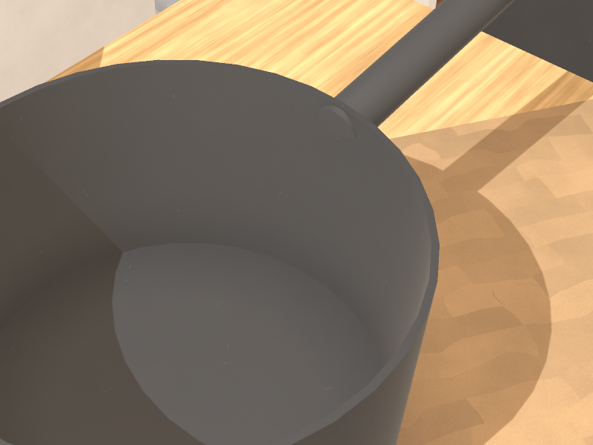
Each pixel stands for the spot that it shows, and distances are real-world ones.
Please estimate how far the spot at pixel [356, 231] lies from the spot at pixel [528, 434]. 11.8cm
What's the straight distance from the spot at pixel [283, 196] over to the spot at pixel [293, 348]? 7.1cm
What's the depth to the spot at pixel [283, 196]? 46.0cm
